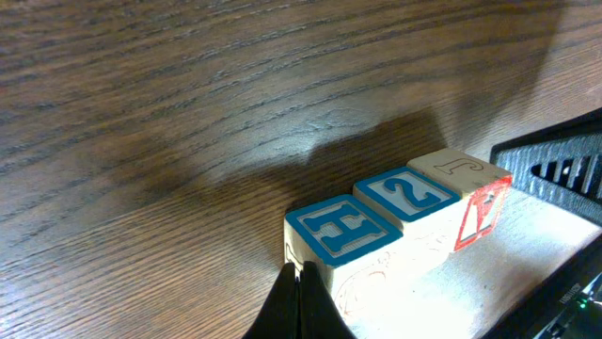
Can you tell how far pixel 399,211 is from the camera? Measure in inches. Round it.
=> 4 in, roughly.
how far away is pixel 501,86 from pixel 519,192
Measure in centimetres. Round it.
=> Straight line: 11 cm.
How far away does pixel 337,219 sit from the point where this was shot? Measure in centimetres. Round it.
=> 10 cm from the camera.
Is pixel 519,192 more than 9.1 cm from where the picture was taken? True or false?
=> True.
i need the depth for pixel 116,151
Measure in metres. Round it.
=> Around 0.07 m.
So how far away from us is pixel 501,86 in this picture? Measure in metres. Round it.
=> Its depth is about 0.15 m.
